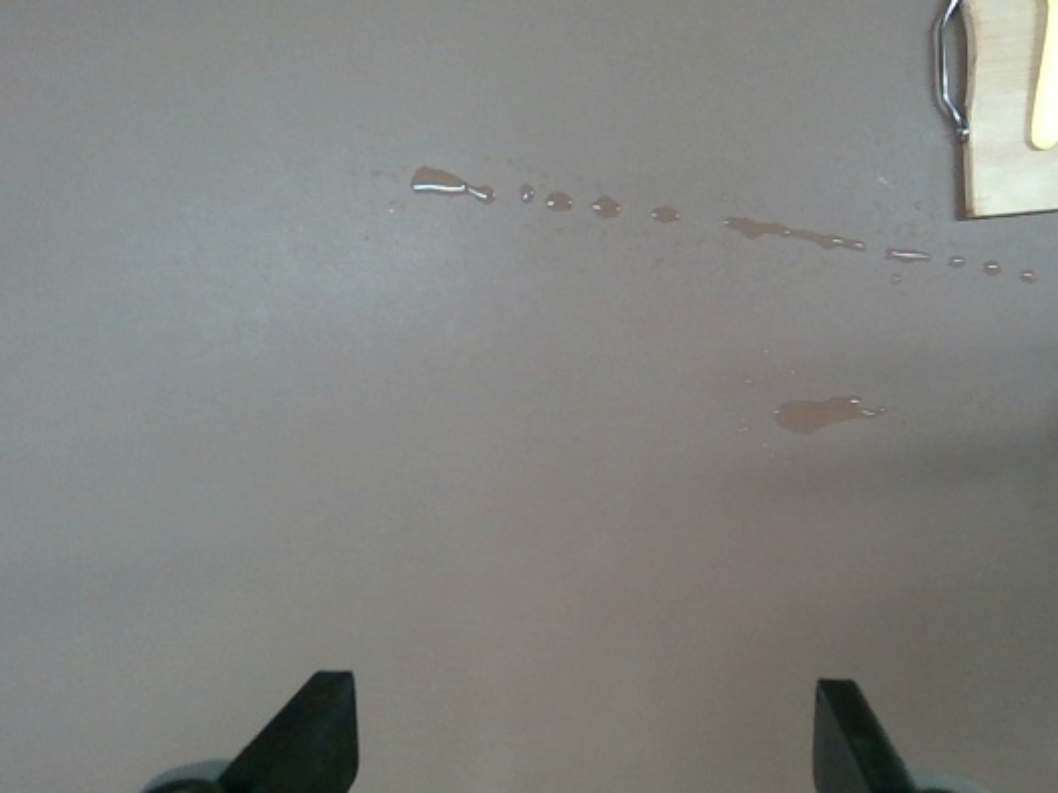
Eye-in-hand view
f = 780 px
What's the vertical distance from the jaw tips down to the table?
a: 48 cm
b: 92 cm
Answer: a: 48 cm
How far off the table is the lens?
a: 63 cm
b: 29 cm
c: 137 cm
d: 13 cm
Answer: a: 63 cm
